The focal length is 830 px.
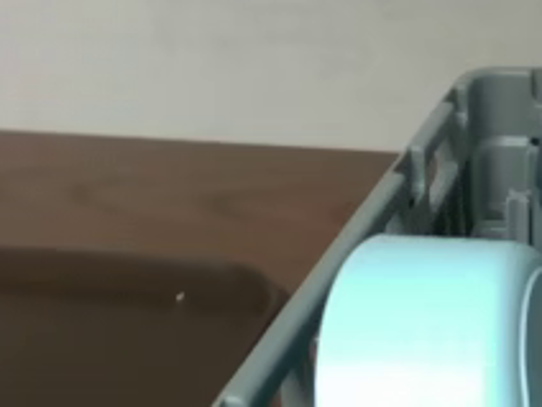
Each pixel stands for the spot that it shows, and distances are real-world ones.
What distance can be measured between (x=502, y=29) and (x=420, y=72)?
0.069m

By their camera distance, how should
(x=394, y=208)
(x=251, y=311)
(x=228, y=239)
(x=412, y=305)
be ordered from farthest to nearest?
(x=228, y=239), (x=251, y=311), (x=394, y=208), (x=412, y=305)

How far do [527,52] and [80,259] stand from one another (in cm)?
32.2

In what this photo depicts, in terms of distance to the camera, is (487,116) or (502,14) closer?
(487,116)

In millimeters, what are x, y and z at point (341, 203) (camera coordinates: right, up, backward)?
(49, 0, -575)

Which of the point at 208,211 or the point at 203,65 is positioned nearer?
the point at 208,211

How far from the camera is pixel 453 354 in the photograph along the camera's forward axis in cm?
19.8

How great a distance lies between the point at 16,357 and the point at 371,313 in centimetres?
29.2

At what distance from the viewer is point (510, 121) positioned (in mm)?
487

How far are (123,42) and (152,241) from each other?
21.6 centimetres

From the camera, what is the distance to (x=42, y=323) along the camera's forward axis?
0.481 metres

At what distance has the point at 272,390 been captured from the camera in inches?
9.38

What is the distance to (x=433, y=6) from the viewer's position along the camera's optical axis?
0.583 m

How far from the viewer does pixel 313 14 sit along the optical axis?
0.625 meters

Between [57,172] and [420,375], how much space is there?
0.528 meters

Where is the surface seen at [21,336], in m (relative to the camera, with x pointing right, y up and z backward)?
(-0.128, -0.072, -0.473)

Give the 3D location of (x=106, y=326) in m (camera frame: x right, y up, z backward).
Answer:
(-0.085, -0.067, -0.468)

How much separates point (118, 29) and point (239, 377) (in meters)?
0.515

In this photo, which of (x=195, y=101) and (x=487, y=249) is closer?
(x=487, y=249)

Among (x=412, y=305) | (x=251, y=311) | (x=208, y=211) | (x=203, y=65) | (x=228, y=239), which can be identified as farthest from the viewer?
(x=203, y=65)

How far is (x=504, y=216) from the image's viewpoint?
48.1 cm

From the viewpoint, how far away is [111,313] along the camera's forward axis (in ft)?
1.581

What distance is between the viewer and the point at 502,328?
0.658 ft
